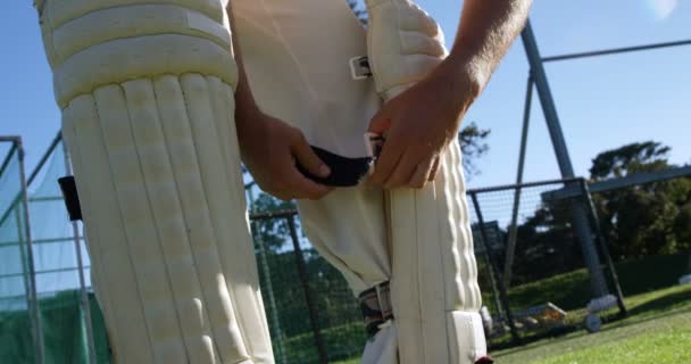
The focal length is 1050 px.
the depth at the point at <119, 271>? [feet] -> Looks like 3.8 ft.
How far off is the black velcro strap at <339, 168> from whoever took this picture? [feet] -> It's 4.5 ft away.
I'd like the distance from the camera to the point at <455, 287>. [feet] -> It's roughly 4.4 ft from the lens.
How far away from the viewer does the point at <94, 8> sit? [feet] -> Approximately 3.9 ft.
Does the point at <223, 155> sit beyond the 3 ft mark from the camera? Reply YES or NO. -> YES
Between the point at <223, 155> and the black velcro strap at <339, 168>, what's the distance? [feet] -> About 0.7 ft apart.
For the log: distance between the point at <119, 271> and the point at <94, 8>? [feet] -> Looks like 1.0 ft.
